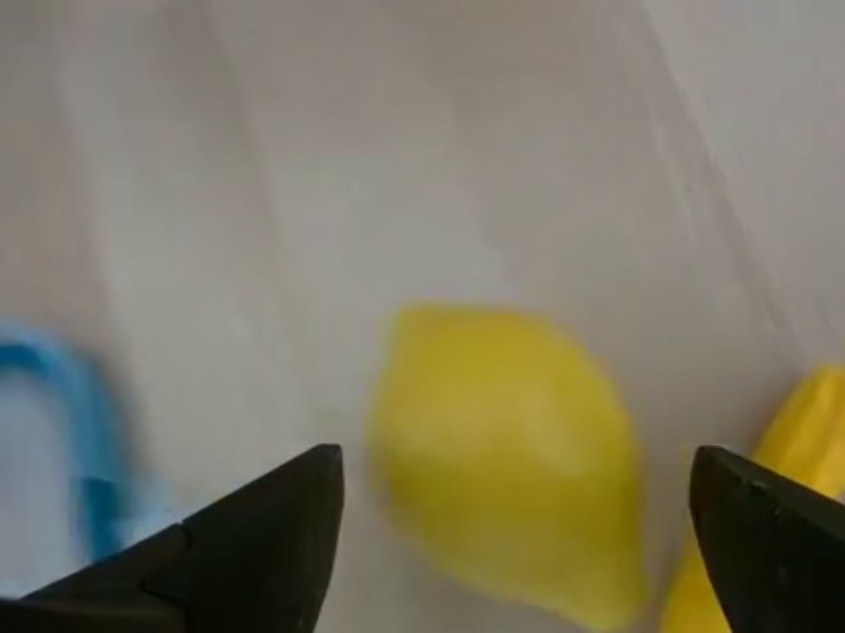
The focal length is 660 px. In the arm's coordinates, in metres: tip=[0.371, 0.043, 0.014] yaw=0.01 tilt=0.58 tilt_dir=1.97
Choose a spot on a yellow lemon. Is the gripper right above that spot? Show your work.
Yellow lemon: at (507, 486)
Spot straight below the gripper: (531, 475)
Gap right in the image ≈ -0.004 m
Gap up in the image ≈ -0.002 m
Image right, in the arm's axes = (cos(yaw), sin(yaw)) = (cos(0.01), sin(0.01)) = (1.000, 0.010)
Image up, in the arm's axes = (-sin(yaw), cos(yaw)) = (-0.010, 1.000)
Move = gap right * image right + gap up * image up = -0.004 * (1.000, 0.010) + (-0.002) * (-0.010, 1.000) = (-0.004, -0.002) m
Target = tip + move = (0.371, 0.043) + (-0.004, -0.002) = (0.367, 0.041) m
Length of the move = sqrt((-0.004)^2 + (-0.002)^2) = 0.004 m
Lined up (within 0.02 m)? 0.004 < 0.02, so yes
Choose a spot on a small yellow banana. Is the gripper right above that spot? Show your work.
Small yellow banana: at (823, 430)
Spot straight below the gripper: (531, 475)
Gap right in the image ≈ 0.049 m
Gap up in the image ≈ 0.007 m
Image right, in the arm's axes = (cos(yaw), sin(yaw)) = (cos(0.01), sin(0.01)) = (1.000, 0.010)
Image up, in the arm's axes = (-sin(yaw), cos(yaw)) = (-0.010, 1.000)
Move = gap right * image right + gap up * image up = 0.049 * (1.000, 0.010) + 0.007 * (-0.010, 1.000) = (0.049, 0.007) m
Target = tip + move = (0.371, 0.043) + (0.049, 0.007) = (0.420, 0.050) m
Length of the move = sqrt(0.049^2 + 0.007^2) = 0.049 m
Lined up (within 0.02 m)? 0.049 >= 0.02, so no
